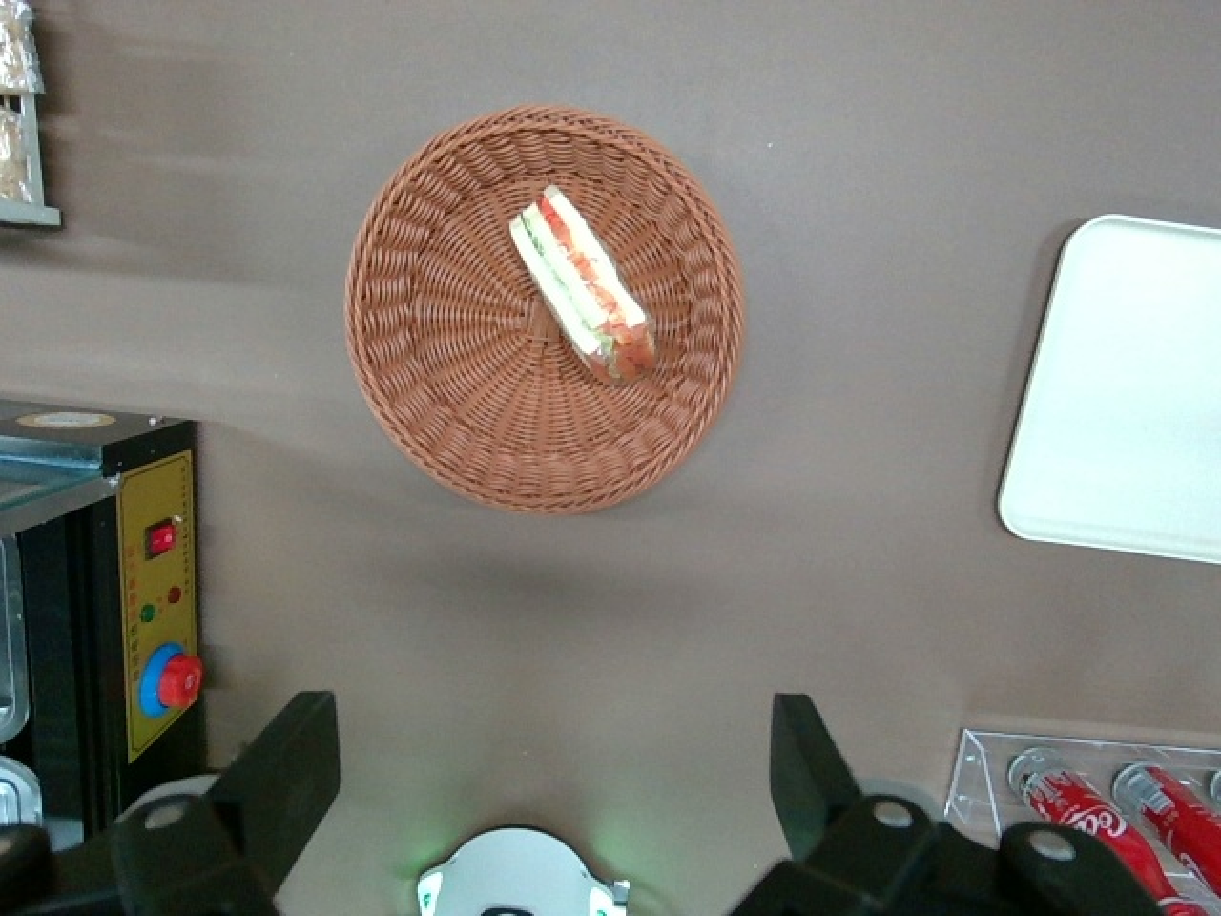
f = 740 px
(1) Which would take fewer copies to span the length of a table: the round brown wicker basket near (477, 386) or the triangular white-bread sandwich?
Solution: the round brown wicker basket
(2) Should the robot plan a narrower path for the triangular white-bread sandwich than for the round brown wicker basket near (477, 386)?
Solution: yes
